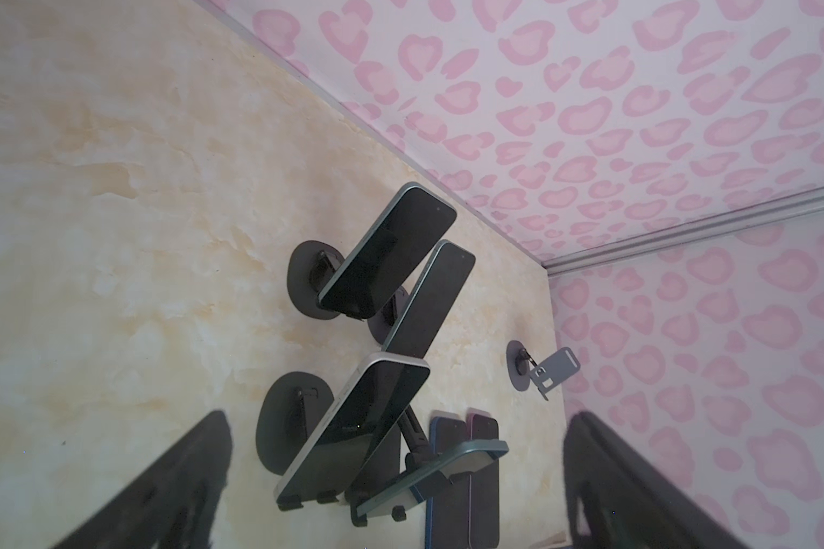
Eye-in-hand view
From the jaws, how far left or right is the black stand at (x=315, y=260)? 8.8cm to the left.
In the direction the fingers point, how far is the black stand at (x=315, y=260) ahead of the jaws? 29.1cm.
